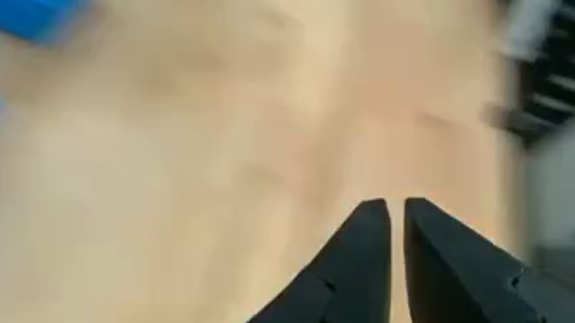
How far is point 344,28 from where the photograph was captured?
520 millimetres

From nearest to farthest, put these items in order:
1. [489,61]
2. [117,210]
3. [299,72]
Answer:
[117,210], [299,72], [489,61]

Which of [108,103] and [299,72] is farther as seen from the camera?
[299,72]

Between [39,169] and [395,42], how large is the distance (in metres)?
0.333

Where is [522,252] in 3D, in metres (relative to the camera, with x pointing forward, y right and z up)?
(0.458, 0.196, -0.076)

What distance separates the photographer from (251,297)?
0.363 meters

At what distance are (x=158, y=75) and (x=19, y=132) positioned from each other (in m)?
0.101

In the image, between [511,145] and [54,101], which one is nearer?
[54,101]

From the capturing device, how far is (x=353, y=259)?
78 millimetres

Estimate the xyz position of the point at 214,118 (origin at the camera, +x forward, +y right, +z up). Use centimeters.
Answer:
(41.9, -5.2, 3.2)

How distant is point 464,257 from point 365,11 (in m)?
0.499

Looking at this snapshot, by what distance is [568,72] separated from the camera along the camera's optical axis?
0.711 m

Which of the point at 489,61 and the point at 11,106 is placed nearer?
the point at 11,106

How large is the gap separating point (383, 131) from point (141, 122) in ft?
0.639

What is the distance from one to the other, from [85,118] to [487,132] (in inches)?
13.71

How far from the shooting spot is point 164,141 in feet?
1.298

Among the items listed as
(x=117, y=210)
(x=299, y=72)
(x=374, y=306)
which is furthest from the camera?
(x=299, y=72)

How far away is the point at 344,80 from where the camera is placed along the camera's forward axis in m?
0.485

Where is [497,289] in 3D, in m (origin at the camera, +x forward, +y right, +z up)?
(0.067, 0.026, -0.016)

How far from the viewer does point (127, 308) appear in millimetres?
335

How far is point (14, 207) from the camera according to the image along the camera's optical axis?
1.120 ft

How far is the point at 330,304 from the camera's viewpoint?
2.58 inches

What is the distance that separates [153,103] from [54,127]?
2.62 inches
